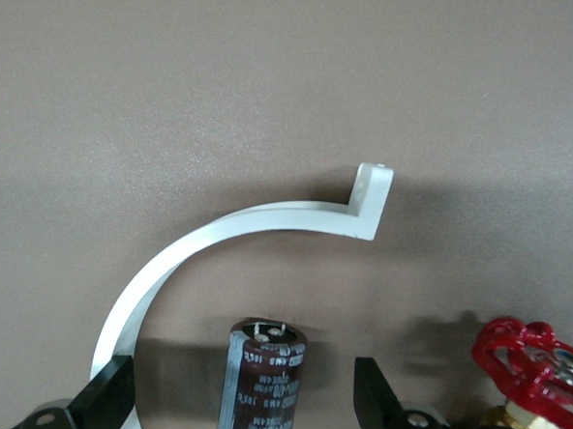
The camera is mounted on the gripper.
If I put my fingers on the right side of the curved white plastic strip at column 355, row 219, from the camera's view, are they between the curved white plastic strip at column 355, row 219 and the red valve at column 529, row 364?
a: yes b: no
a

If the curved white plastic strip at column 355, row 219 is the target, is a leftward correction in the camera view the wrong move?
a: yes b: no
a

